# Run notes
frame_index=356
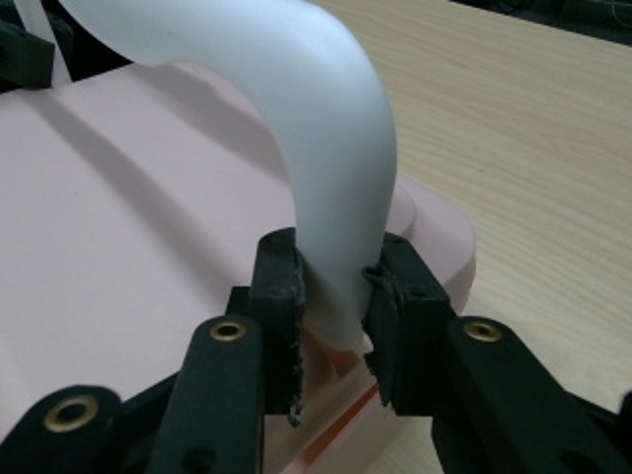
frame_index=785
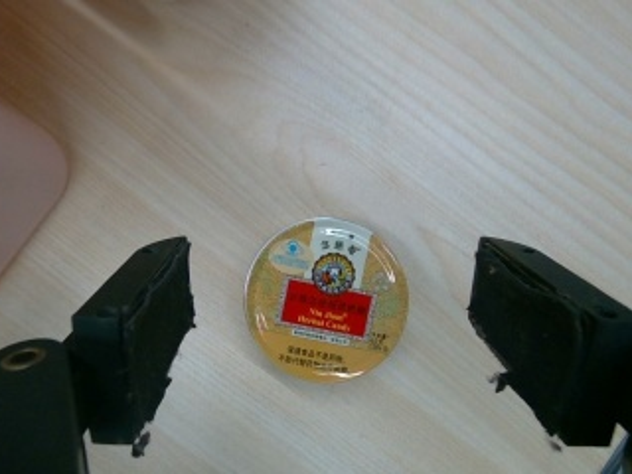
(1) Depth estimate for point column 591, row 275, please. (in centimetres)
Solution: Approximately 21.9 cm.
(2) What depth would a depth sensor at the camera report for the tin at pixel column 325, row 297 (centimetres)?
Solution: Its depth is about 18.2 cm.
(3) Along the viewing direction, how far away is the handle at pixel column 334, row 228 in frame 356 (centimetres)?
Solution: Looks like 8.6 cm.
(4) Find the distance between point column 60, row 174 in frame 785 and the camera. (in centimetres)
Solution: Point column 60, row 174 in frame 785 sits about 18.5 cm away.
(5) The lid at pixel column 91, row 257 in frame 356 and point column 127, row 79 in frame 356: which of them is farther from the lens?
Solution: It's point column 127, row 79 in frame 356.
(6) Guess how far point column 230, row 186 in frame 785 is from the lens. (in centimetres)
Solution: About 20.3 cm.
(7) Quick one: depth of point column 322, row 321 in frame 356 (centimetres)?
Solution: It's roughly 9.9 cm from the lens.
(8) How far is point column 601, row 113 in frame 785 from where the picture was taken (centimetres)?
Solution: It's roughly 22.2 cm from the lens.
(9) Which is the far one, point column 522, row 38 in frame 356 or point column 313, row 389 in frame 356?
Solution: Point column 522, row 38 in frame 356 is deeper.
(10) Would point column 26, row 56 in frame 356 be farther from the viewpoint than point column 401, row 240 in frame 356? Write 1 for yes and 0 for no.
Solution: 1
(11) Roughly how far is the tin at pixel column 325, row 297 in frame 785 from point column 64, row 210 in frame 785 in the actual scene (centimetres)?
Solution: The distance is about 12.8 cm.
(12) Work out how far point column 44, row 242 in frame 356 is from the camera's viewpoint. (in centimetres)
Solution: Roughly 13.3 cm.
